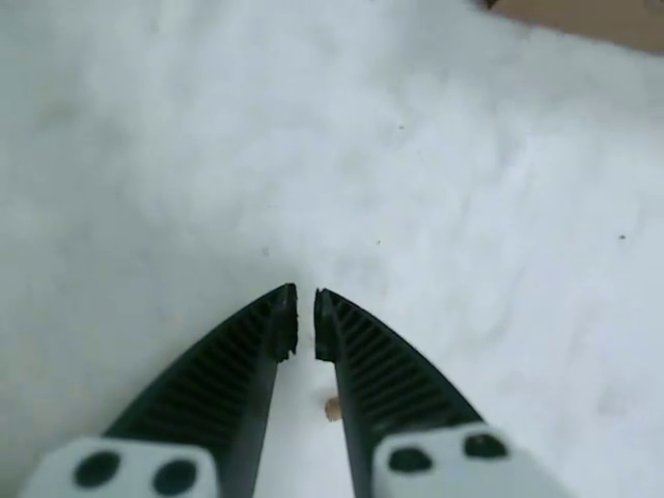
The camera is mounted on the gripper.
I'd like the distance from the camera to the spot at pixel (72, 397).
Roughly 13 centimetres
What's the z-distance of the spot at pixel (565, 351) from the camera?
Roughly 13 centimetres
Determine the distance from the spot at pixel (314, 252) to the spot at pixel (72, 397).
Roughly 8 centimetres
